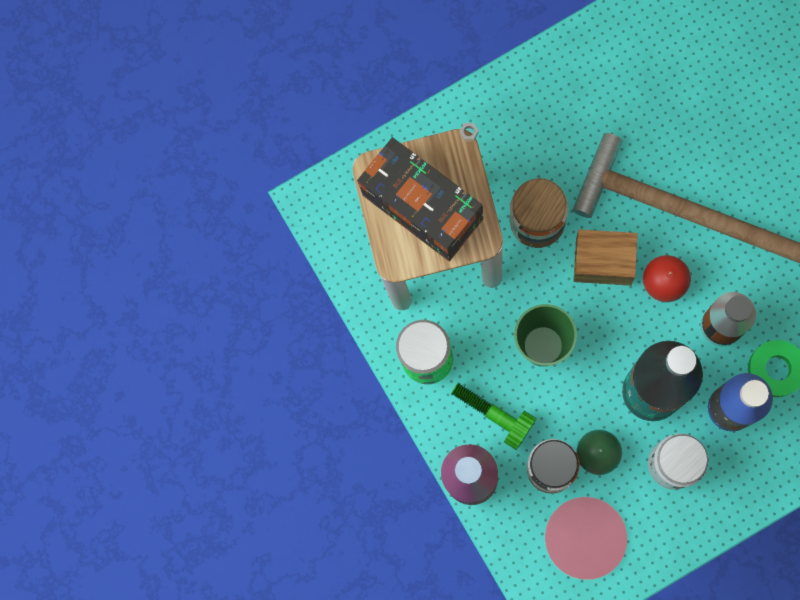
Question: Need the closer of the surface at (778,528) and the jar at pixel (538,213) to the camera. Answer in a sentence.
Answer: Pretty sure it's the jar at pixel (538,213).

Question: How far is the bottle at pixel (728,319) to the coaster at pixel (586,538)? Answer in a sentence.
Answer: That's roughly 0.33 m.

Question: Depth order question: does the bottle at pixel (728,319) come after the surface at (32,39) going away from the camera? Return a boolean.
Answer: false

